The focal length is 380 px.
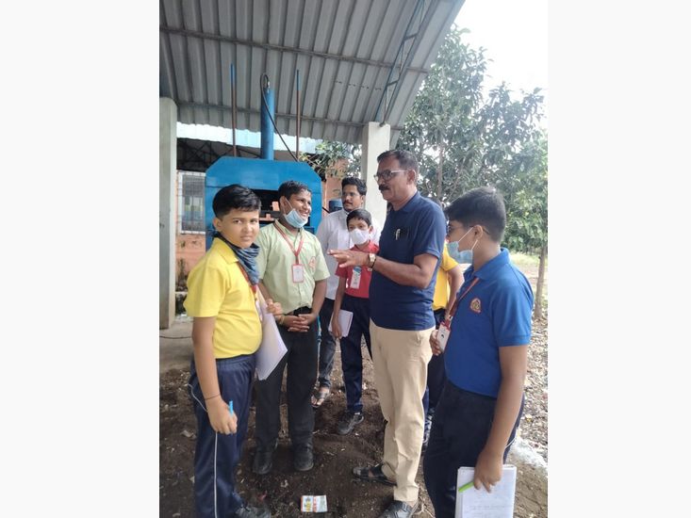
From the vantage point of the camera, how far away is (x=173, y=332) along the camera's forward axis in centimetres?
553

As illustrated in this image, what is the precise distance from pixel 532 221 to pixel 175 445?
20.0ft

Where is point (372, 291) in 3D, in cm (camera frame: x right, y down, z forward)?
(16, 19, 225)

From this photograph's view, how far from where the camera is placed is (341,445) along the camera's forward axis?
9.24 ft

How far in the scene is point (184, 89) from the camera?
491 cm

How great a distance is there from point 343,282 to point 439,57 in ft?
14.8

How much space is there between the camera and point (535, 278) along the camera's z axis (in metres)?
9.89

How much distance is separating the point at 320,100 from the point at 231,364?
172 inches

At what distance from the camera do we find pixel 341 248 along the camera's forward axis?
343cm

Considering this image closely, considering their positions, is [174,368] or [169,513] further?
[174,368]

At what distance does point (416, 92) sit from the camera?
487 cm

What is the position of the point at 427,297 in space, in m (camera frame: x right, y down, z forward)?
(0.46, 0.21, 2.09)

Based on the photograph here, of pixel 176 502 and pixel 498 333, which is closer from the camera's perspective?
pixel 498 333

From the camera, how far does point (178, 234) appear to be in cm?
855

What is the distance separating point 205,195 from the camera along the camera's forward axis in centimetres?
363

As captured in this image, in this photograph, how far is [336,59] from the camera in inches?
184

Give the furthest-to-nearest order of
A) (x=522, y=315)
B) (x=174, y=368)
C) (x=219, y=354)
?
(x=174, y=368), (x=219, y=354), (x=522, y=315)

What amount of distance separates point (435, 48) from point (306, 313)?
3540mm

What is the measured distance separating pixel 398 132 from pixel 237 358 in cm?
456

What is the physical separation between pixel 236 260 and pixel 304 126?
4359mm

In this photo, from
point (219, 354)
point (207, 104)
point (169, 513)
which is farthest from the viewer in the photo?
point (207, 104)

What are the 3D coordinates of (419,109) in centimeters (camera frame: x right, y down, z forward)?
(117, -235, 589)

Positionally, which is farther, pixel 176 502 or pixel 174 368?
pixel 174 368
